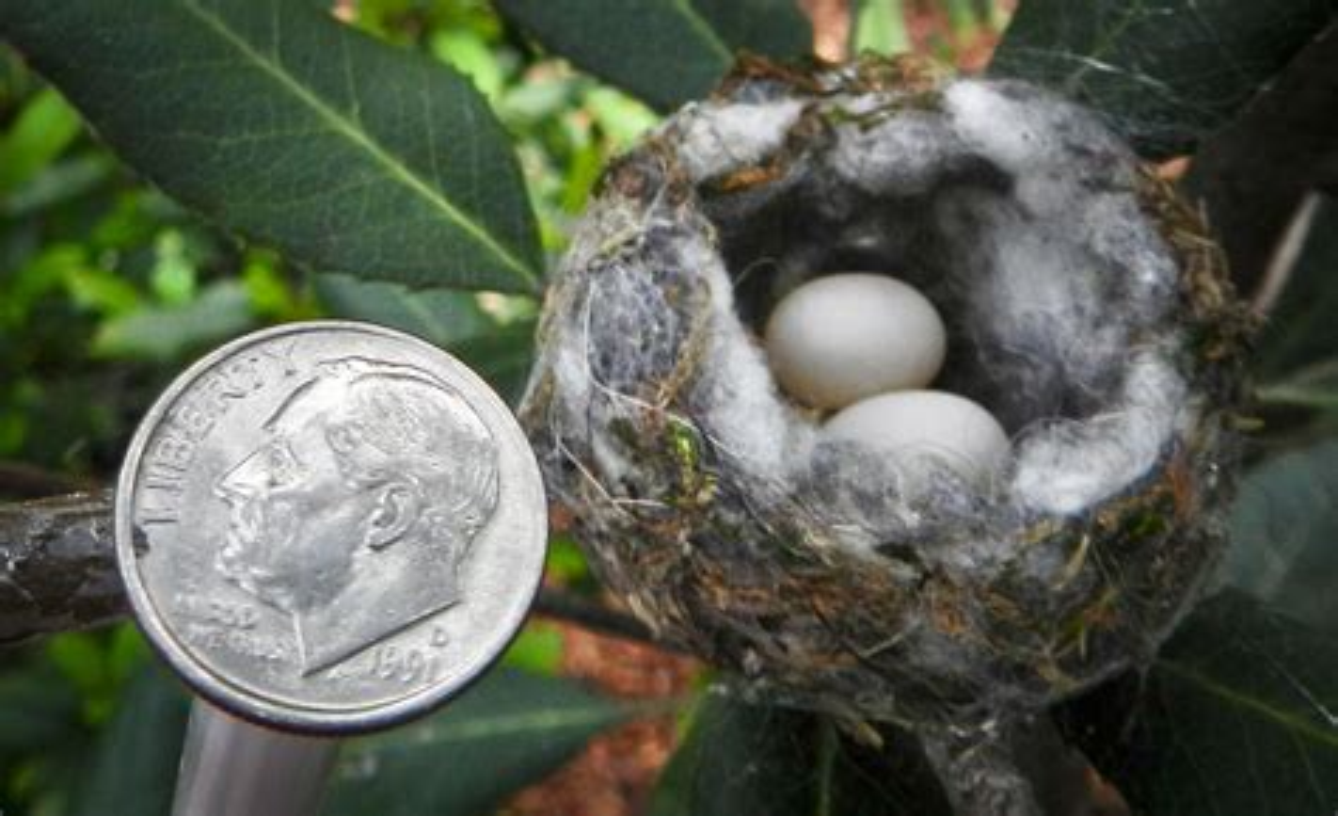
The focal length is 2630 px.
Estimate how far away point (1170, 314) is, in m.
0.152
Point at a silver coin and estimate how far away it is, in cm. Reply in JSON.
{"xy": [331, 526], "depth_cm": 11.1}
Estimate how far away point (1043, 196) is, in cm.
16.4
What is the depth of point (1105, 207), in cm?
15.7
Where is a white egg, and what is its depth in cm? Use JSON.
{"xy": [927, 433], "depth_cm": 16.1}
